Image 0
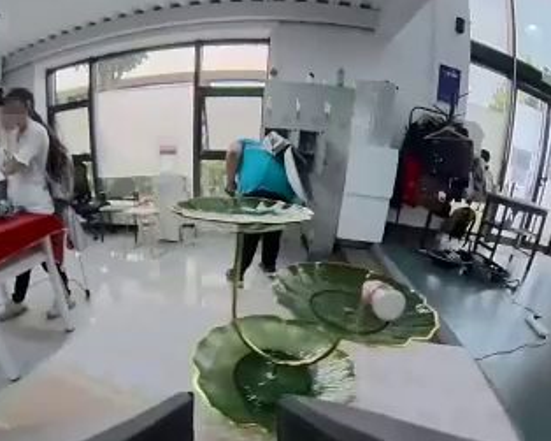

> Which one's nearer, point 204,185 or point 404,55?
point 404,55
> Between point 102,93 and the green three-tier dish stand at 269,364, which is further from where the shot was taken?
point 102,93
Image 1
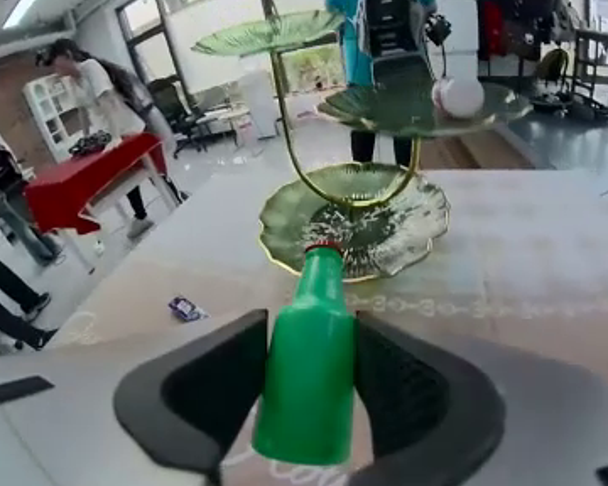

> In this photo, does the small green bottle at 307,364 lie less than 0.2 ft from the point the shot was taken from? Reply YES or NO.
NO
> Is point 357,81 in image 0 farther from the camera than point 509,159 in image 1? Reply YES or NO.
YES
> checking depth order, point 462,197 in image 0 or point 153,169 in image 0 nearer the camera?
point 462,197 in image 0
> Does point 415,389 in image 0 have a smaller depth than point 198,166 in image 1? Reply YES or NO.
YES
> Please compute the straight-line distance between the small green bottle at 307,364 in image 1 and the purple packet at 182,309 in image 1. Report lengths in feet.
about 0.9 ft
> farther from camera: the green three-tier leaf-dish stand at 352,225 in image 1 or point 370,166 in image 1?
point 370,166 in image 1
